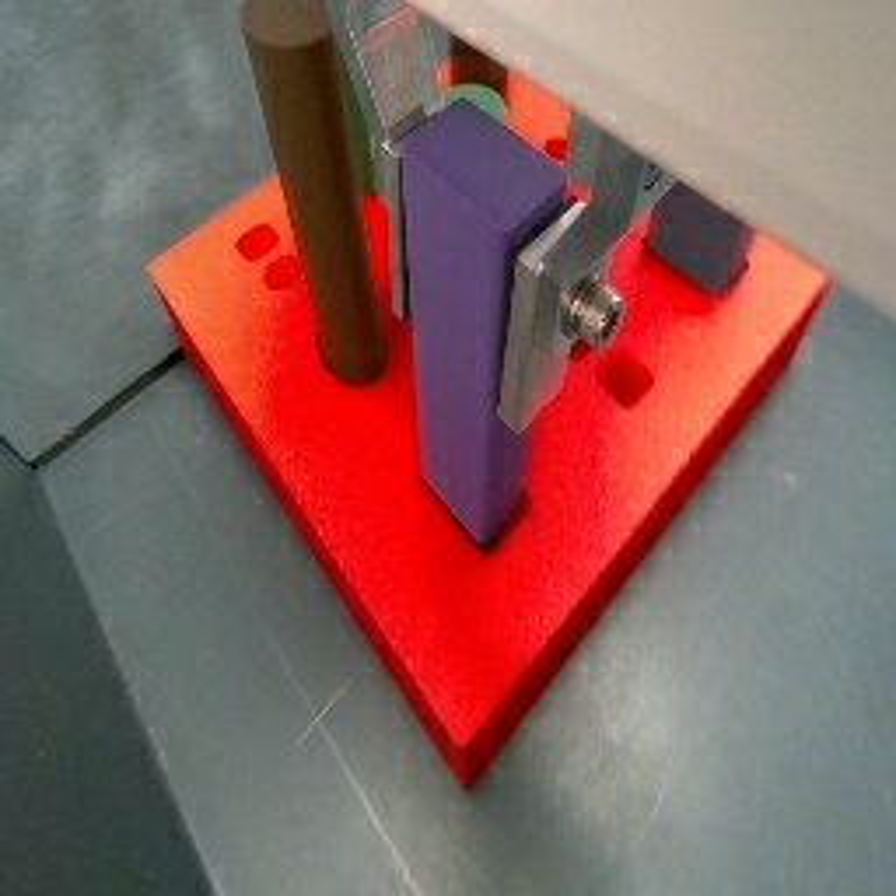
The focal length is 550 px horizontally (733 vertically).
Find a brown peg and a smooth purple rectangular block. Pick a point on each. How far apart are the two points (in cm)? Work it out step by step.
Brown peg: pixel (295, 54), depth ≈ 14.5 cm
Smooth purple rectangular block: pixel (474, 194), depth ≈ 11.4 cm
Difference across the image ≈ 6.0 cm
Depth difference = 14.5 − 11.4 = 3.1 cm
Straight-line distance = √(difference across the image² + depth difference²) = √(6.0² + 3.1²) = 6.8 cm
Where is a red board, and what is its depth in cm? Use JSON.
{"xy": [470, 635], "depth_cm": 17.6}
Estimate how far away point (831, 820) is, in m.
0.189
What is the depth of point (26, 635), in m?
0.196
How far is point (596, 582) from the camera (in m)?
0.185
